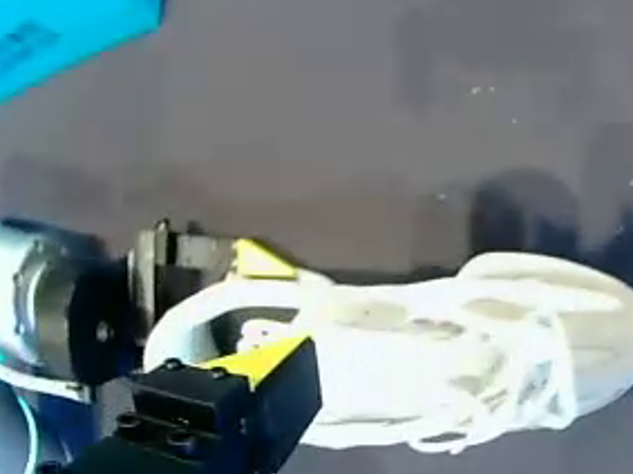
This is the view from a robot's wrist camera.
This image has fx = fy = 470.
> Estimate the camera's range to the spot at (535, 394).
7.9 in
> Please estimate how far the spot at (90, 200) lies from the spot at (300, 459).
10.6 in
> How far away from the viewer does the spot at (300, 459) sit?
13.1 in
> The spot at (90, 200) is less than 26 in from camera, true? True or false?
true
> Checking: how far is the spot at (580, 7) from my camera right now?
10.2 in
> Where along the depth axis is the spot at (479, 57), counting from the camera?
11.1 in
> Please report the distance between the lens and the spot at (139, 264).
11.7 in
